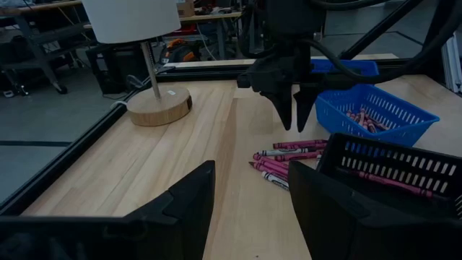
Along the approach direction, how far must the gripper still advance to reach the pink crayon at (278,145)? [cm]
25.9
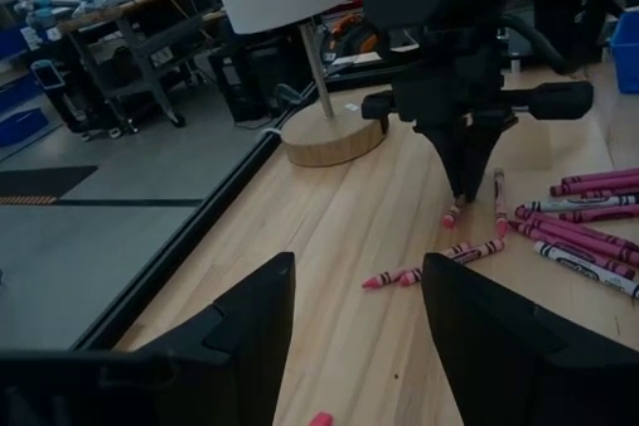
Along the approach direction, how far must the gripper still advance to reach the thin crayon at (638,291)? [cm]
11.9
